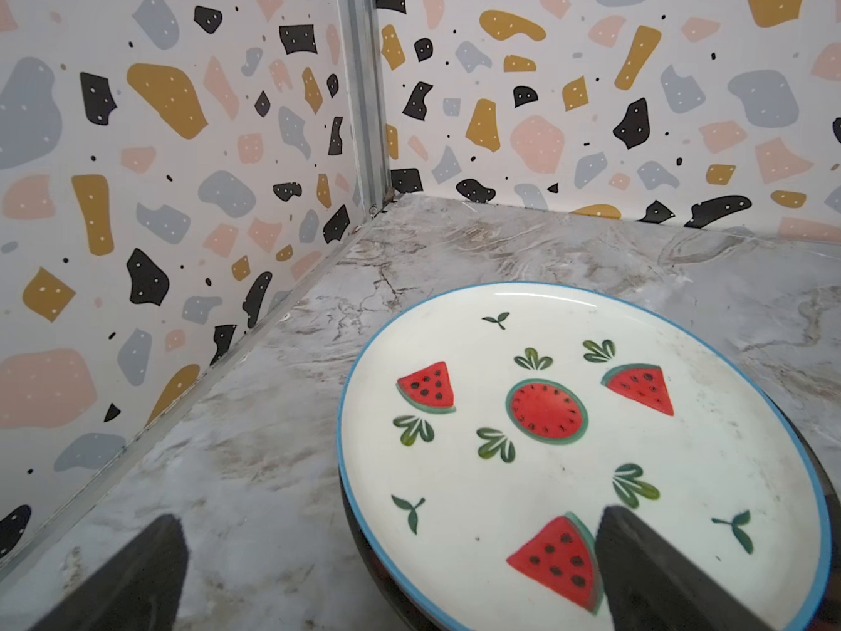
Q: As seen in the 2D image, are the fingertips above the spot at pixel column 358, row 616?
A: Yes.
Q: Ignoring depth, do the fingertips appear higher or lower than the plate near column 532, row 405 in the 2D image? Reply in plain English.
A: The fingertips are lower in the 2D image.
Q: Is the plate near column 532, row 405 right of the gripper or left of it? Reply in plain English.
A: Right!
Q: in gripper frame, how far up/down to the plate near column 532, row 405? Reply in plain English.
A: Move the gripper 0.060 m down.
